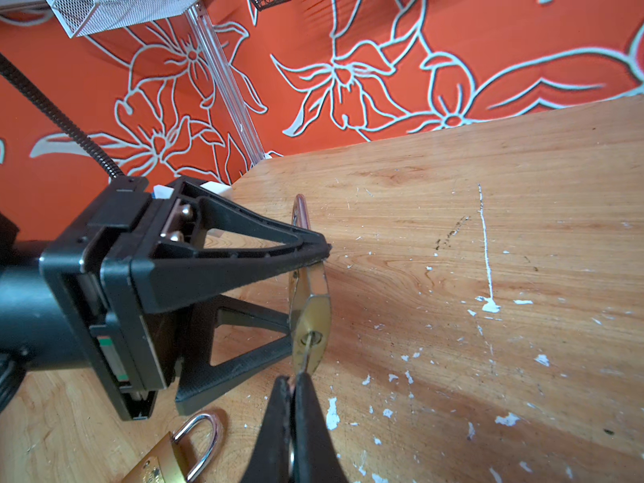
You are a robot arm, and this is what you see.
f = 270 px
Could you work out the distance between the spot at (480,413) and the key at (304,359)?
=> 11.6 centimetres
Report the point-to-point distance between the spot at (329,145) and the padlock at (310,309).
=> 60.6 centimetres
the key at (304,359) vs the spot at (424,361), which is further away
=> The spot at (424,361)
